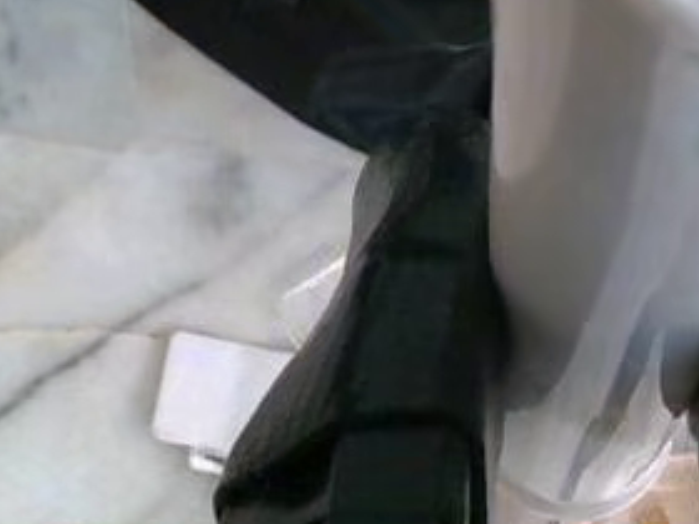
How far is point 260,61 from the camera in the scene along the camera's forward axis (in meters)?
0.849

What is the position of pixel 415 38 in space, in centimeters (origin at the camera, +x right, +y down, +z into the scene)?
(4.4, -15.0, 68.1)

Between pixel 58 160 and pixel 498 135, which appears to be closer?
pixel 498 135

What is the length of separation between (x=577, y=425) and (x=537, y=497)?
22mm

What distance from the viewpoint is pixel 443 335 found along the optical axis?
0.232 feet

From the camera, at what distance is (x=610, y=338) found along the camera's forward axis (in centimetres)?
7.5

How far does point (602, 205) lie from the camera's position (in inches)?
2.52

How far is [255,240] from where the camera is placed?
2.796ft

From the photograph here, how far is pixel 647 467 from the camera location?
100 millimetres

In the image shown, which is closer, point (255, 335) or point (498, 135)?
point (498, 135)

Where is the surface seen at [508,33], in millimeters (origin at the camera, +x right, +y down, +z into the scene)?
(10, -15, 65)

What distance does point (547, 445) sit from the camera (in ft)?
0.313

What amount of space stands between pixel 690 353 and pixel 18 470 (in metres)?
0.746

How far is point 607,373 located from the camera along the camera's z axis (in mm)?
80

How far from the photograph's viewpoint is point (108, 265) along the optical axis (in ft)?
2.706

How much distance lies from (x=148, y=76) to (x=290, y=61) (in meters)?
0.134

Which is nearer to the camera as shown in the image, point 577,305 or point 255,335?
point 577,305

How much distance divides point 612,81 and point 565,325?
22 millimetres

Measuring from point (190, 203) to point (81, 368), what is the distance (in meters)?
0.152

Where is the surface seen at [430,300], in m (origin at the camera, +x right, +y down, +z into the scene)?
(0.006, 0.003, 0.074)
